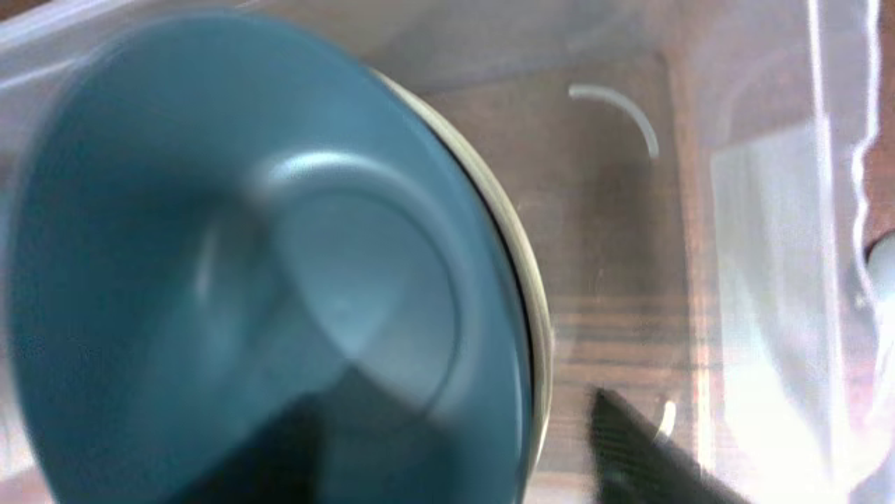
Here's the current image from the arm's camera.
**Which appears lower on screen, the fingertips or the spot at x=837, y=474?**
The spot at x=837, y=474

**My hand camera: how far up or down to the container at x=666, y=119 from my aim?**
Up 0.047 m

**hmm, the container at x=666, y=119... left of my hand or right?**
Right

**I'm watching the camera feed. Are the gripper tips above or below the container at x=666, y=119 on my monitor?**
Below

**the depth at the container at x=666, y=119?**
0.159 m

